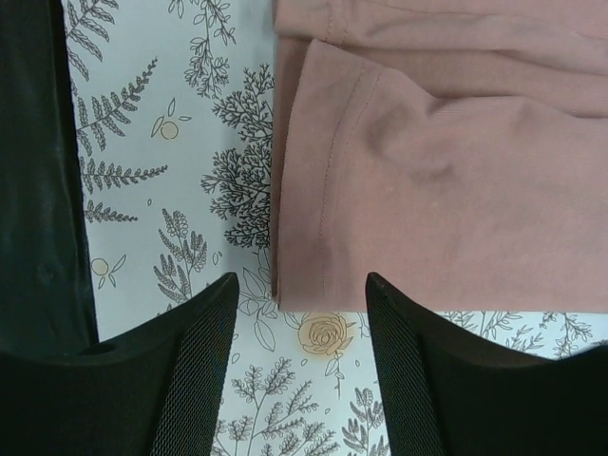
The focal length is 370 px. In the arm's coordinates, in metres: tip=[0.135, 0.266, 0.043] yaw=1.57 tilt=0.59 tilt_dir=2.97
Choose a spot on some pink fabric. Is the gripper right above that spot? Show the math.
Pink fabric: at (440, 161)
Going straight down, the gripper lands at: (296, 259)
Error right in the image ≈ 0.069 m
Error up in the image ≈ 0.043 m
Image right, in the arm's axes = (cos(yaw), sin(yaw)) = (cos(1.57), sin(1.57)) = (0.001, 1.000)
Image up, in the arm's axes = (-sin(yaw), cos(yaw)) = (-1.000, 0.001)
Move = error right × image right + error up × image up = 0.069 × (0.001, 1.000) + 0.043 × (-1.000, 0.001) = (-0.043, 0.069) m
Target = tip + move = (0.135, 0.266) + (-0.043, 0.069) = (0.092, 0.335) m
Distance to move = √((-0.043)² + 0.069²) = 0.081 m
Lined up (within 0.02 m)? 0.081 ≥ 0.02, so no
